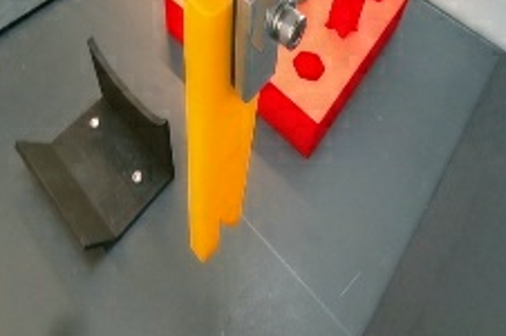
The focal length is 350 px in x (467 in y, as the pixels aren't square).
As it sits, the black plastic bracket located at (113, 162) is 6 centimetres tall.
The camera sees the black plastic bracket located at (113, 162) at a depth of 37 centimetres.
